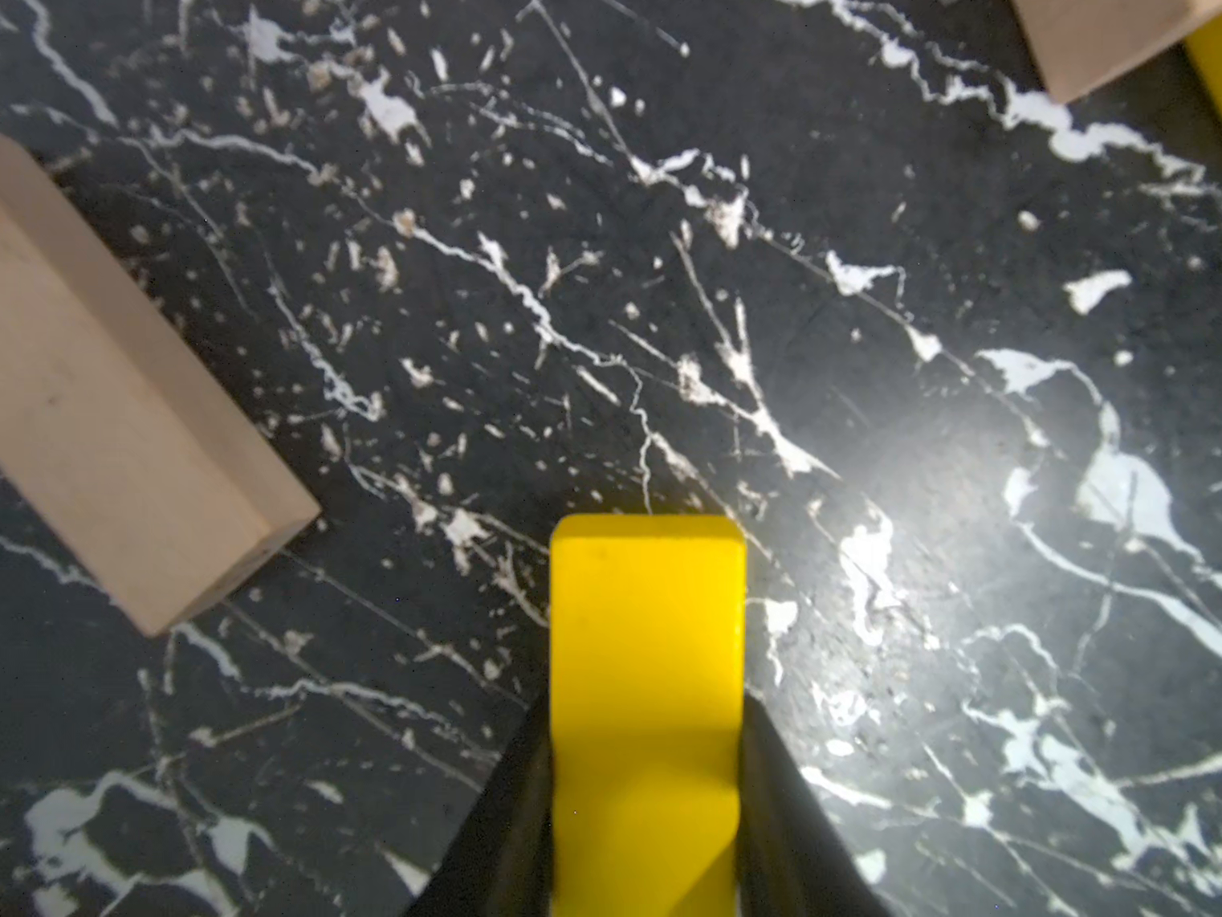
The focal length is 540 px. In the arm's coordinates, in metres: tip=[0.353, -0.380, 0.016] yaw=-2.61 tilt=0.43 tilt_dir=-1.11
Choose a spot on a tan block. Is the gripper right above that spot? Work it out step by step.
Tan block: at (79, 369)
Where the gripper would land: (651, 727)
Error right in the picture ~ -0.082 m
Error up in the picture ~ 0.058 m
Picture right, in the arm's axes = (cos(yaw), sin(yaw)) = (cos(-2.61), sin(-2.61)) = (-0.862, -0.507)
Picture up, in the arm's axes = (-sin(yaw), cos(yaw)) = (0.507, -0.862)
Move = error right * picture right + error up * picture up = -0.082 * (-0.862, -0.507) + 0.058 * (0.507, -0.862) = (0.100, -0.008) m
New position = tip + move = (0.353, -0.380) + (0.100, -0.008) = (0.453, -0.388) m
Distance to move = sqrt(0.100**2 + (-0.008)**2) = 0.100 m
Lined up (within 0.02 m)? 0.100 >= 0.02, so no
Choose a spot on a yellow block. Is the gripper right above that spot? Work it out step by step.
Yellow block: at (648, 662)
Where the gripper would land: (651, 727)
Error right in the picture ~ -0.001 m
Error up in the picture ~ 0.018 m
Picture right, in the arm's axes = (cos(yaw), sin(yaw)) = (cos(-2.61), sin(-2.61)) = (-0.862, -0.507)
Picture up, in the arm's axes = (-sin(yaw), cos(yaw)) = (0.507, -0.862)
Move = error right * picture right + error up * picture up = -0.001 * (-0.862, -0.507) + 0.018 * (0.507, -0.862) = (0.010, -0.015) m
New position = tip + move = (0.353, -0.380) + (0.010, -0.015) = (0.363, -0.395) m
Distance to move = sqrt(0.010**2 + (-0.015)**2) = 0.018 m
Lined up (within 0.02 m)? 0.018 < 0.02, so yes
